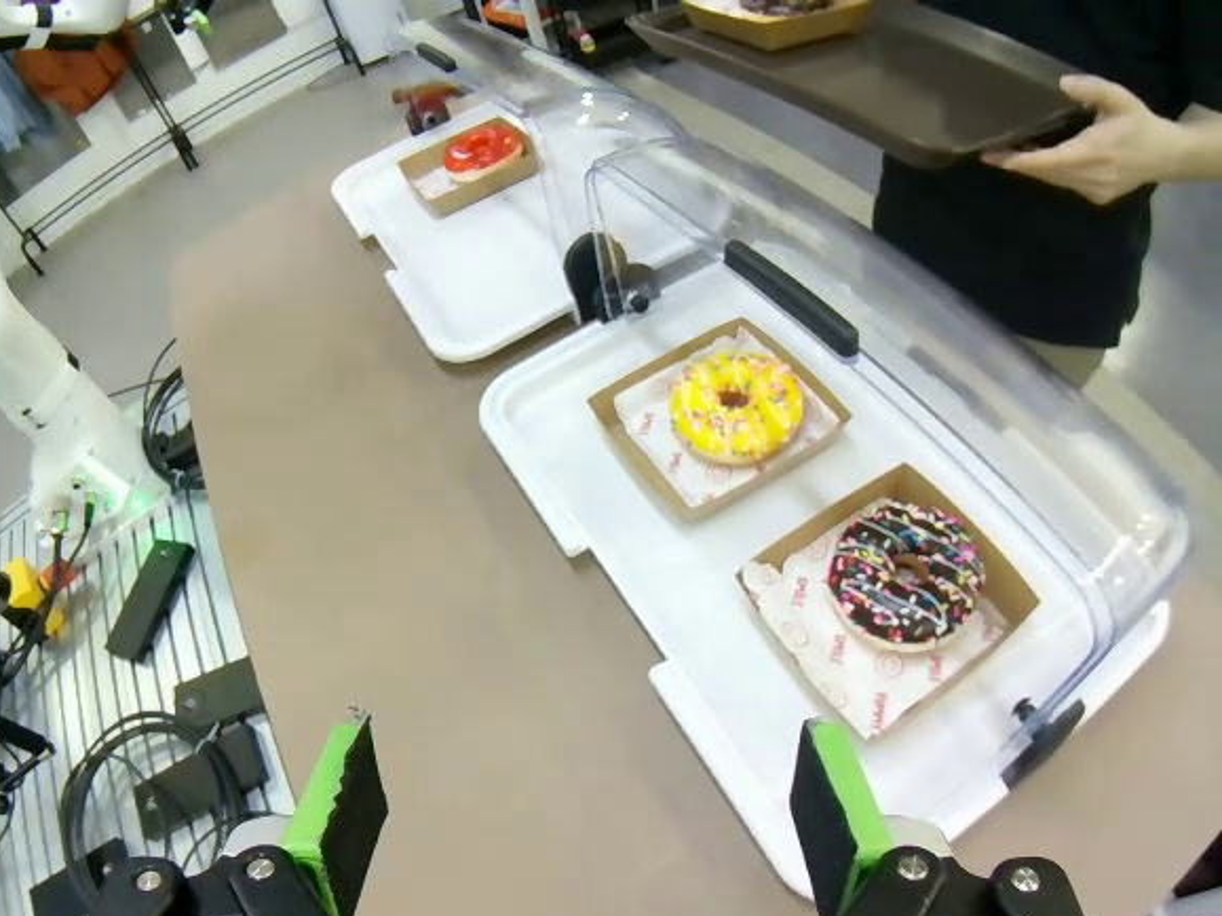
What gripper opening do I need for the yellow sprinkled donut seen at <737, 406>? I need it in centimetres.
9.2
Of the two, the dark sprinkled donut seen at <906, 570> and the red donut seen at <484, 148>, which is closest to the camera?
dark sprinkled donut
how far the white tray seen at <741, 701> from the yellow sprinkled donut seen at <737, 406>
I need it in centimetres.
21.2
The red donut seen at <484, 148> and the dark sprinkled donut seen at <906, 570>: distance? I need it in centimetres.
66.6
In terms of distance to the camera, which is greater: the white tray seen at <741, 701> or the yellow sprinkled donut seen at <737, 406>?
yellow sprinkled donut
